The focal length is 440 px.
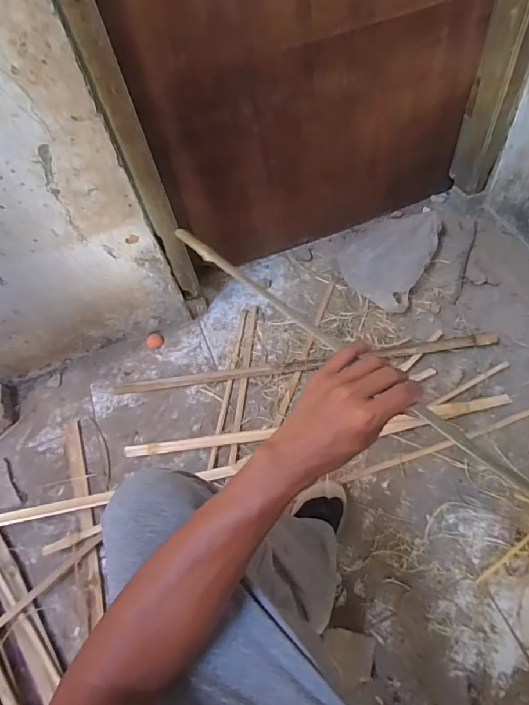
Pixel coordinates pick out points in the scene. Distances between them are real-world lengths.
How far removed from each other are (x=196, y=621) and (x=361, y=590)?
0.501m

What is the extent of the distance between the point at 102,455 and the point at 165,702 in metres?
0.643

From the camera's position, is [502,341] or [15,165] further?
[502,341]

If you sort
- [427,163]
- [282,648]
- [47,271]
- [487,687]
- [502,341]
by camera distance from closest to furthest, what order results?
[282,648]
[487,687]
[47,271]
[502,341]
[427,163]

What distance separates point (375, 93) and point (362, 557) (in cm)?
97.3

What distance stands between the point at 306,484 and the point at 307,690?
0.191 meters

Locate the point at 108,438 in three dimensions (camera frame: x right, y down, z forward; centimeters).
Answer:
(-34.4, 19.4, 99.3)

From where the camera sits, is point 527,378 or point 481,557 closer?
point 481,557

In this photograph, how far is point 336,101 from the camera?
0.941m

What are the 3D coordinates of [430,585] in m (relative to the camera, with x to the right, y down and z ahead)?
(0.294, 0.411, 0.743)

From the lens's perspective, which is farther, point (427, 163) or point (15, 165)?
point (427, 163)

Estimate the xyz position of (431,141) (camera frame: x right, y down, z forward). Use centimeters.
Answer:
(43.0, -54.1, 109.8)

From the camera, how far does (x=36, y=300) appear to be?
930mm

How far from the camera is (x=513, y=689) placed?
651 mm

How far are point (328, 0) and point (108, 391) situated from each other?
92.1 cm

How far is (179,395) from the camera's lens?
1.024 metres

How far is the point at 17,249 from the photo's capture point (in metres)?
0.834

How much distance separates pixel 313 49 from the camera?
33.72 inches

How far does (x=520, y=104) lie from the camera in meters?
0.993

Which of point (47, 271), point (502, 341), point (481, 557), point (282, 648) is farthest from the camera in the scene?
point (502, 341)

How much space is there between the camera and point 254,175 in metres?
1.004

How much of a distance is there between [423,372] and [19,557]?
0.900 m

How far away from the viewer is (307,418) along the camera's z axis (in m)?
0.379
